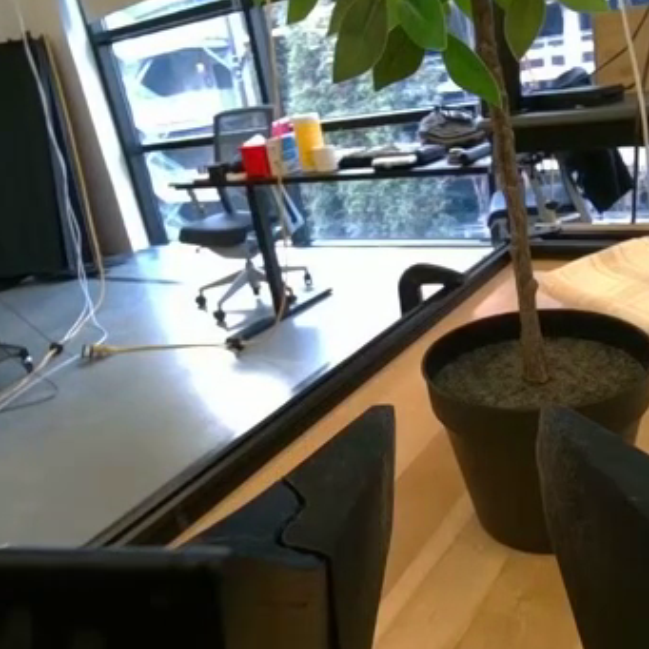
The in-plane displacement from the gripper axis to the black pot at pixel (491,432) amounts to 25 mm to the right and 88 mm down.
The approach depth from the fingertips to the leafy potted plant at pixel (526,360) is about 206 mm.
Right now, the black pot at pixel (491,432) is 180 mm from the gripper tips.
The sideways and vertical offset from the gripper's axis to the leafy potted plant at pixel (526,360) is 48 mm to the right and 73 mm down.
